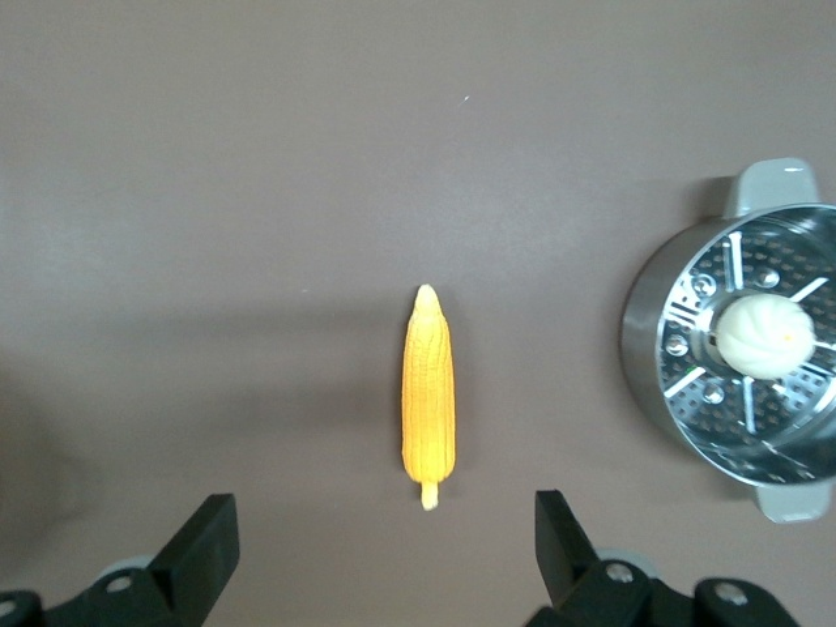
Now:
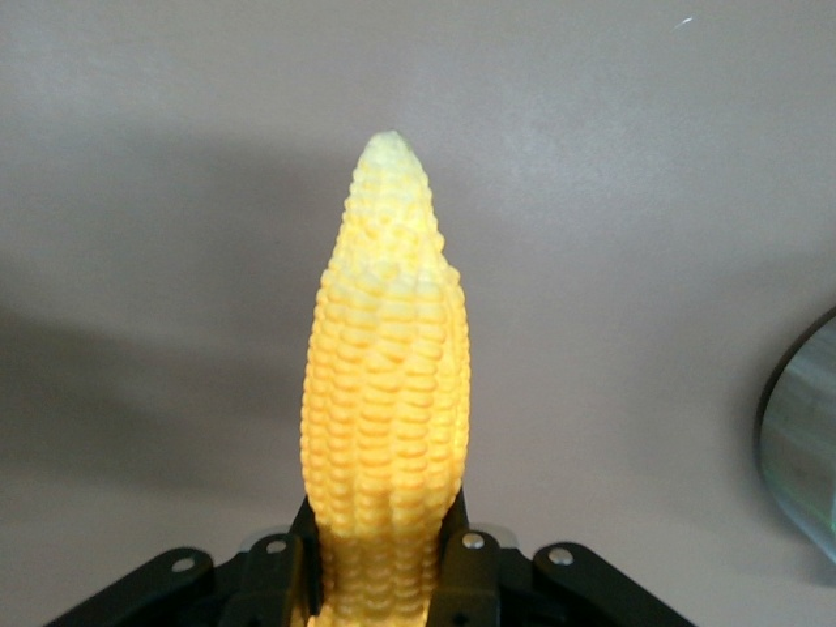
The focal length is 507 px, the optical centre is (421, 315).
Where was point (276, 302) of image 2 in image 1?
[230, 350]
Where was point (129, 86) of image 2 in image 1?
[107, 221]
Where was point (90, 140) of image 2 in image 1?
[84, 262]
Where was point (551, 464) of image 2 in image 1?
[471, 438]
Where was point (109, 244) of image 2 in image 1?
[104, 333]
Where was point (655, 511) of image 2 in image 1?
[569, 462]
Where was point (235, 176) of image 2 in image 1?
[187, 265]
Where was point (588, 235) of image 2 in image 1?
[444, 252]
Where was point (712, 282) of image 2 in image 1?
[547, 266]
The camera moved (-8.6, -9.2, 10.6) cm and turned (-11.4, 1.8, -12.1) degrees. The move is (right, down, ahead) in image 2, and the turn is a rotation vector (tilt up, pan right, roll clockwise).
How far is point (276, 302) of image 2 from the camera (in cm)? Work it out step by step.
In image 1: (230, 350)
Lens distortion: small
Without the rotation = (230, 350) rotated by (11.4, -1.8, 12.1) degrees = (216, 205)
Shift in y = 205 - 302 = -97 px
Pixels from centre = 205 - 315 = -110 px
Depth = (focal length * move down - pixels from centre * move ahead) / shift = (507 * (-9.2) - (-110) * 10.6) / (-97) = (-4664.4 - (-1166)) / (-97) = -3498.4 / (-97) = 36.1 cm
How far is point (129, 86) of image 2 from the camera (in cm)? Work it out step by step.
In image 1: (107, 221)
Lens distortion: small
Without the rotation = (107, 221) rotated by (11.4, -1.8, 12.1) degrees = (101, 35)
Shift in y = 35 - 86 = -51 px
Pixels from centre = 35 - 315 = -280 px
Depth = (focal length * move down - pixels from centre * move ahead) / shift = (507 * (-9.2) - (-280) * 10.6) / (-51) = (-4664.4 - (-2968)) / (-51) = -1696.4 / (-51) = 33.3 cm
